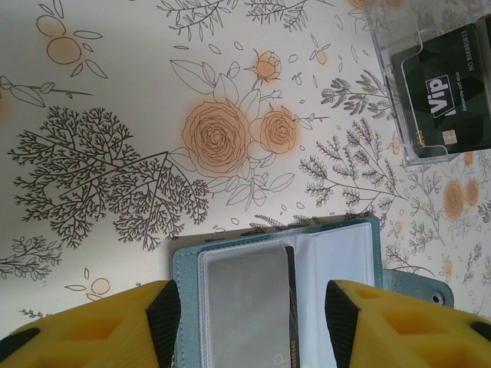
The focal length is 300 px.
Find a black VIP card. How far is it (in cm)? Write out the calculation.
Location: (440, 80)
Edges: (433, 39), (453, 152)
Size in pixels = sqrt((453 - 433)^2 + (152 - 39)^2) = 115 px
Physical size: about 8.7 cm
Distance from the camera = focal length * physical size / size in pixels = 300 * 8.7 / 115 = 22.7 cm
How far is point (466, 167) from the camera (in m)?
0.310
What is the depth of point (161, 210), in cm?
14.6
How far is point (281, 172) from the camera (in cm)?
18.4
